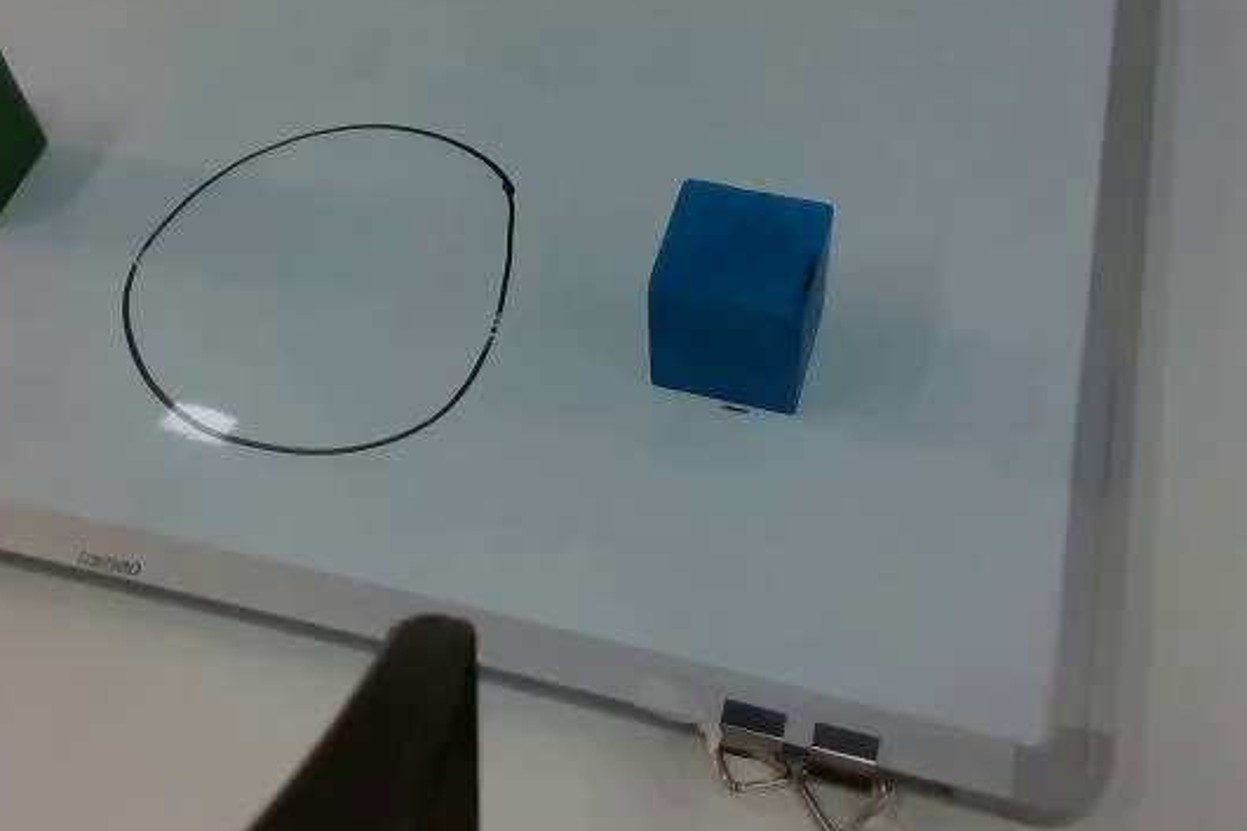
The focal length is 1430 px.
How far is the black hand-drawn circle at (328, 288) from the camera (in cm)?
52.0
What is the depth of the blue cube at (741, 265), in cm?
45.4
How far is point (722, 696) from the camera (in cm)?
39.2
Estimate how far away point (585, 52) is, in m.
0.581
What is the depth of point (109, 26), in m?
0.623
